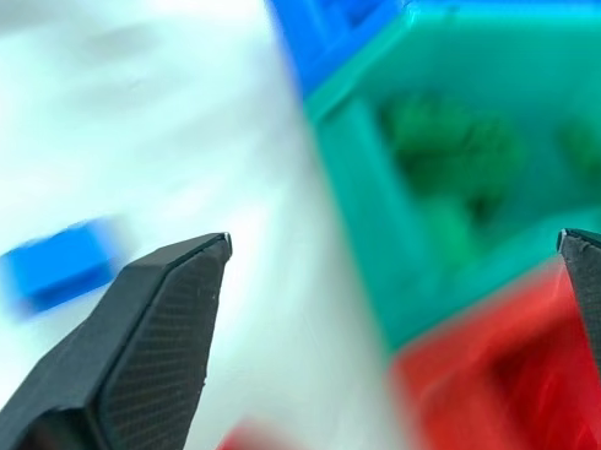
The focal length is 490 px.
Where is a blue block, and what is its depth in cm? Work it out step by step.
Pixel: (58, 269)
Opposite edges: (49, 237), (74, 297)
Apparent size = √((74 - 49)² + (297 - 237)²) = 65 px
Actual size ≈ 2.3 cm
Distance = focal length × actual size / apparent size = 490 × 2.3 / 65 = 17.3 cm
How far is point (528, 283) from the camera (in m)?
0.132
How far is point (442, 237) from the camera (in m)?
0.183
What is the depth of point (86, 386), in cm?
5.5
